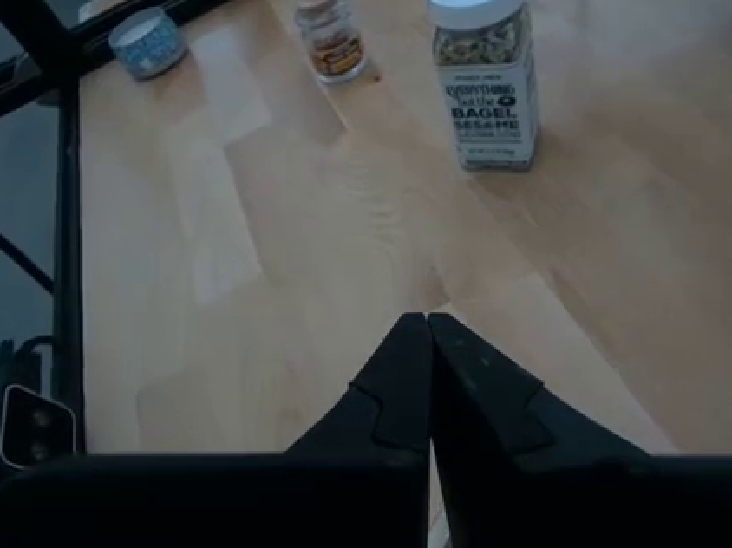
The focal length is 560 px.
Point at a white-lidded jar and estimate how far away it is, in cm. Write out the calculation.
Position in the image: (479, 13)
Edge pixels: (440, 68), (531, 57)
Span in pixels = √((531 − 440)² + (68 − 57)²) = 92 px
Actual span ≈ 4.4 cm
Distance from the camera = focal length × actual span / span in pixels = 560 × 4.4 / 92 = 26.8 cm
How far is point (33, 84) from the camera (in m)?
0.572
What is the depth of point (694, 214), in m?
0.272
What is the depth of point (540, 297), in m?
0.269
